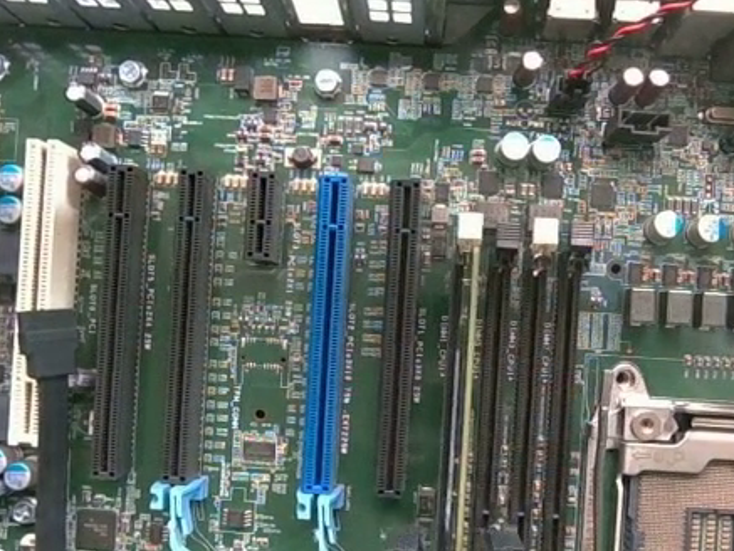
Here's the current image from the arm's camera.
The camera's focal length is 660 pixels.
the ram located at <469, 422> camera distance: 7.3 inches
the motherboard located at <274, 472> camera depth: 7.7 inches
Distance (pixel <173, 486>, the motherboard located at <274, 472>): 1.1 inches
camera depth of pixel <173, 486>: 7.3 inches
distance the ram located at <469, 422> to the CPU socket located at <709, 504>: 2.9 inches
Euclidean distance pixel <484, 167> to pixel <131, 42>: 4.4 inches
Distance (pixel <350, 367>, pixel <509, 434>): 2.0 inches
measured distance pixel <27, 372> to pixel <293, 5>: 4.8 inches
